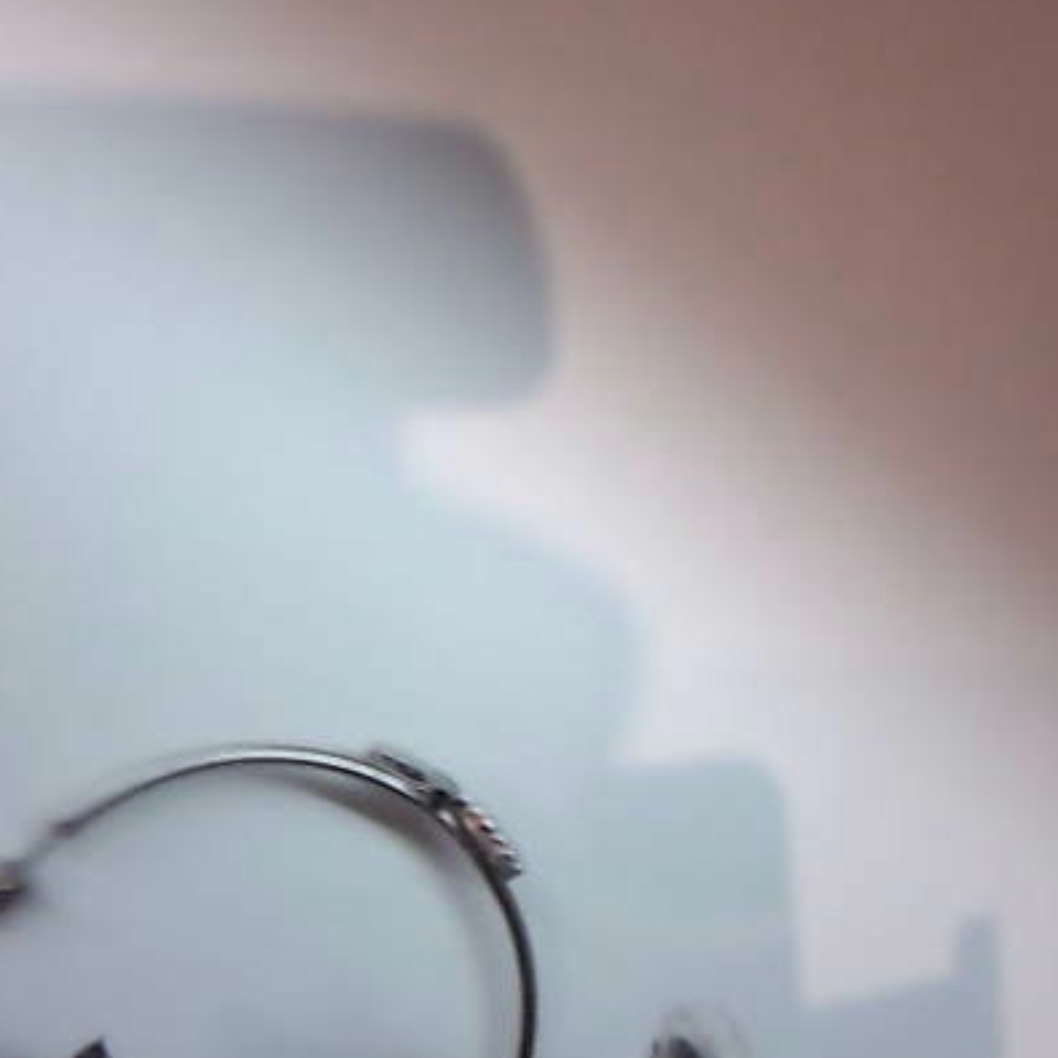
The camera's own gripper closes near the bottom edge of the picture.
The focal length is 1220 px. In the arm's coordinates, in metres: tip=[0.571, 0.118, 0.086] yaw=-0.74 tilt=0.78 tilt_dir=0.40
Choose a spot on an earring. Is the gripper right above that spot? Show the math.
Earring: pixel (482, 836)
Going straight down, the gripper lands at: (318, 987)
Gap right in the image ≈ 0.016 m
Gap up in the image ≈ 0.015 m
Image right, in the arm's axes = (cos(yaw), sin(yaw)) = (cos(-0.74), sin(-0.74)) = (0.738, -0.674)
Image up, in the arm's axes = (-sin(yaw), cos(yaw)) = (0.674, 0.738)
Move = gap right · image right + gap up · image up = 0.016 · (0.738, -0.674) + 0.015 · (0.674, 0.738) = (0.022, 0.000) m
Target = tip + move = (0.571, 0.118) + (0.022, 0.000) = (0.593, 0.118) m
Distance to move = √(0.022² + 0.000²) = 0.022 m
Lined up (within 0.02 m)? 0.022 ≥ 0.02, so no
